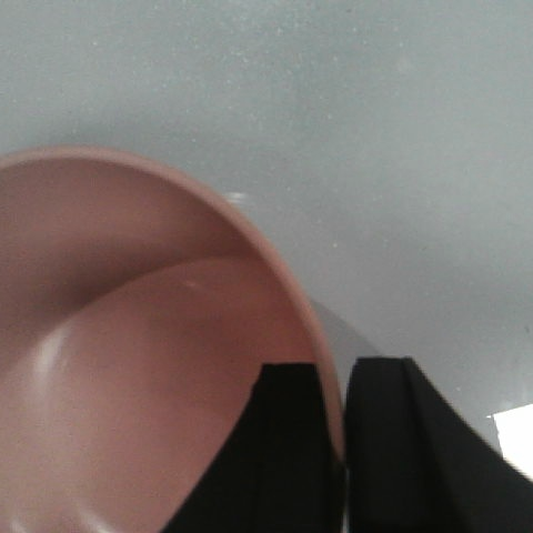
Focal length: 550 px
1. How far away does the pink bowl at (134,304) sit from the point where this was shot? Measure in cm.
16.1
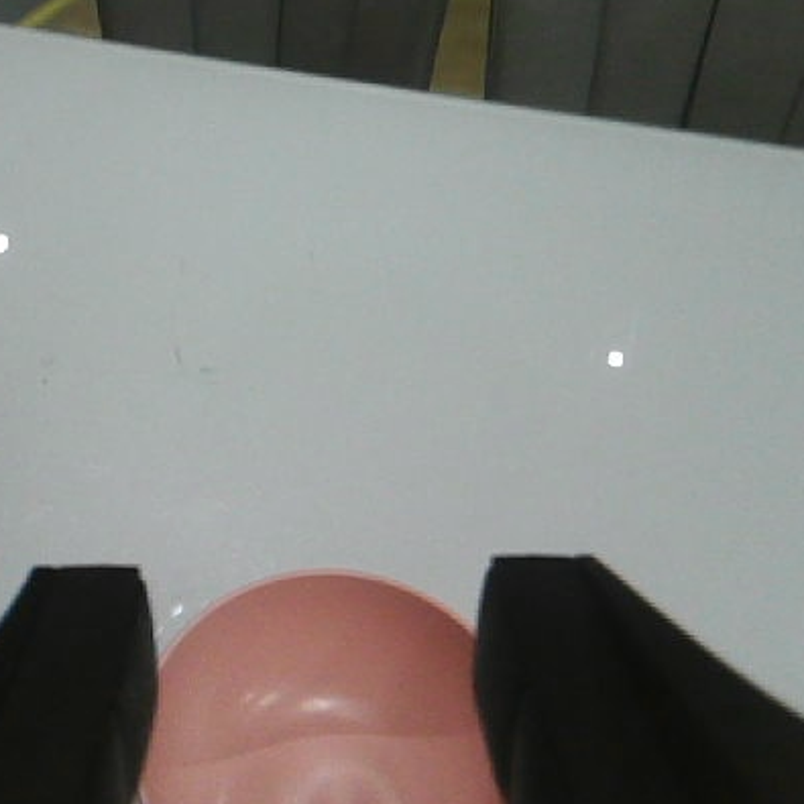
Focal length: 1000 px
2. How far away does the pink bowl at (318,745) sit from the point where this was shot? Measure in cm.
38.7
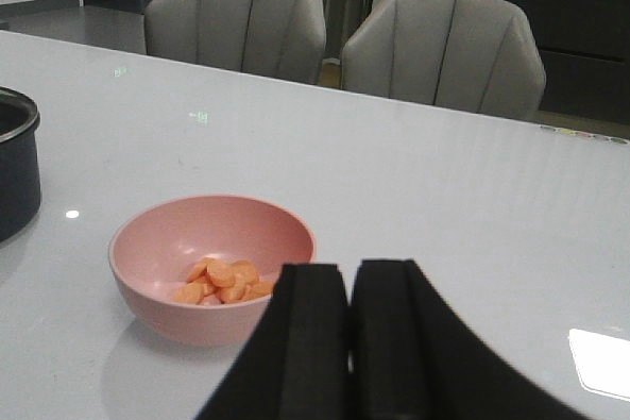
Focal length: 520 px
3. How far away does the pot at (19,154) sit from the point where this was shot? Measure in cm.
40.3
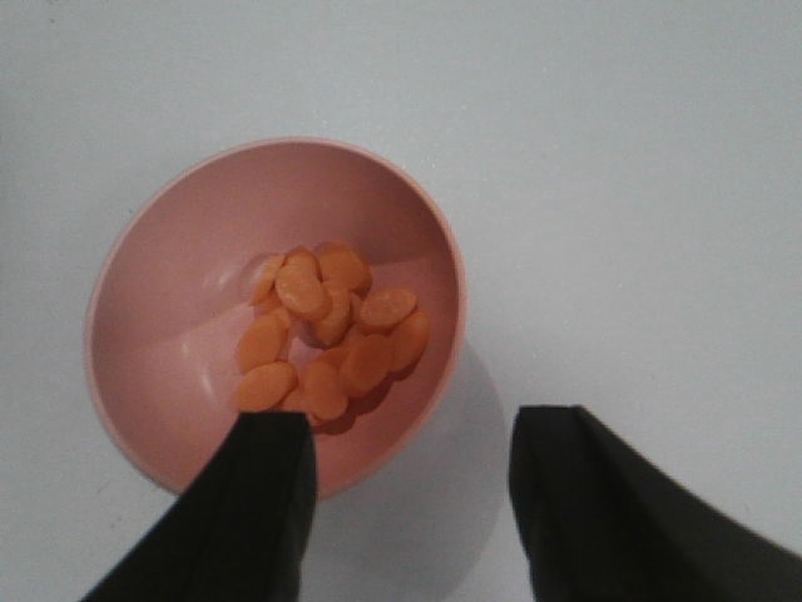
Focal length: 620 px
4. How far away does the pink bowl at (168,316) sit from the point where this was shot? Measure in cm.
25.1
